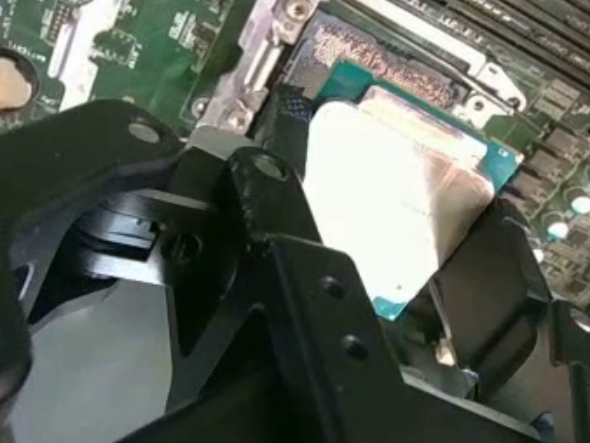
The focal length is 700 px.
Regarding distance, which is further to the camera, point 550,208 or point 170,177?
point 550,208

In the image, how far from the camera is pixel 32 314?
0.09 metres

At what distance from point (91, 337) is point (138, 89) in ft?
0.29

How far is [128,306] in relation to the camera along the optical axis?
257 millimetres

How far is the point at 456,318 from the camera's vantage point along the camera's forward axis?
0.14 meters

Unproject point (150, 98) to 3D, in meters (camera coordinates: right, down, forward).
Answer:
(-0.051, -0.044, 0.250)

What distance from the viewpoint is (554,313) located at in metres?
0.12

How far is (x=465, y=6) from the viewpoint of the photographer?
218 mm

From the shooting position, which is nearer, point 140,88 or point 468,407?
point 468,407

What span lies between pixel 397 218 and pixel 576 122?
0.13 metres

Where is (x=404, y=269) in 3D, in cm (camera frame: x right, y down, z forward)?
(2.4, 1.1, 15.4)

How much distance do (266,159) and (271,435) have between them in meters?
0.06

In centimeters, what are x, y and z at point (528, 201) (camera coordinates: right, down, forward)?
(9.0, -0.8, 26.2)

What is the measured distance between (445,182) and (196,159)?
5.4 centimetres

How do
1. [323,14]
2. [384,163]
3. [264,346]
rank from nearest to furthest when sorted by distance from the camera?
1. [264,346]
2. [384,163]
3. [323,14]

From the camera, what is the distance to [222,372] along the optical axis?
95 mm

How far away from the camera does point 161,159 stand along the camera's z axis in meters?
0.10

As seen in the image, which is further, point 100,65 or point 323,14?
point 100,65

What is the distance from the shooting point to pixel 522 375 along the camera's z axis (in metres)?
0.11

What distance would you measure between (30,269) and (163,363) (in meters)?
0.17

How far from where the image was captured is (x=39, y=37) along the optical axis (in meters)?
0.24

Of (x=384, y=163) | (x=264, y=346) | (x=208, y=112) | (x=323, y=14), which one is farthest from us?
(x=208, y=112)
